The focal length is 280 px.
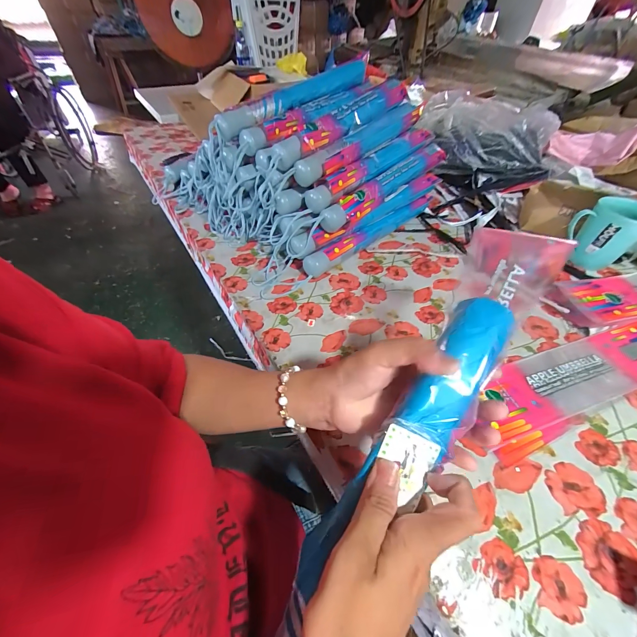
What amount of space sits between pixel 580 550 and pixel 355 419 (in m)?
0.228

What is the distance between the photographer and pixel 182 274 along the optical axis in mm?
1445

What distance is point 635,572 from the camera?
0.236m

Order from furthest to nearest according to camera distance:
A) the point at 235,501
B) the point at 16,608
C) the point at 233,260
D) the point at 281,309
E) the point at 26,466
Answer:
the point at 233,260, the point at 281,309, the point at 235,501, the point at 26,466, the point at 16,608

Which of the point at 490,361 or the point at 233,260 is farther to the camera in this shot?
the point at 233,260

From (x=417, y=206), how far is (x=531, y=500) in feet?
1.685

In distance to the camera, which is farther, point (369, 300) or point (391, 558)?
point (369, 300)

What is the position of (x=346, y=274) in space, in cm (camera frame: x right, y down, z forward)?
(4.7, -7.4, 48.2)

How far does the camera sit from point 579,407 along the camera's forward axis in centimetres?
33.3

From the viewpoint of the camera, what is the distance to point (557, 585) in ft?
0.756

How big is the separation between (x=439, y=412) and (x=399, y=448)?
0.126 feet

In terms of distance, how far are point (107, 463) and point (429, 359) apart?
0.652ft

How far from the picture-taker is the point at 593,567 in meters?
0.238

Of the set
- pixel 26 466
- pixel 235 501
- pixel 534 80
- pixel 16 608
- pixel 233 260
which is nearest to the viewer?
pixel 16 608

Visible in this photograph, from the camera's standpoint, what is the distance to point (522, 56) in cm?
160.1

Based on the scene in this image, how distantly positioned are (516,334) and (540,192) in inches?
12.61

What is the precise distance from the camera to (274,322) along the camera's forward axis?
0.407 metres

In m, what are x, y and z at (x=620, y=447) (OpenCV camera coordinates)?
(0.324, 0.138, 0.305)

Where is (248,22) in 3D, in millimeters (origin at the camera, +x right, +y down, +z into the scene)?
(-301, -1273, 1223)

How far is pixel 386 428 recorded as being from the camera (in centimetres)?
20.2

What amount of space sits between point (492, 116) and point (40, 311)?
0.911m

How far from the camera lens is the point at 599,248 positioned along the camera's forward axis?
18.70 inches
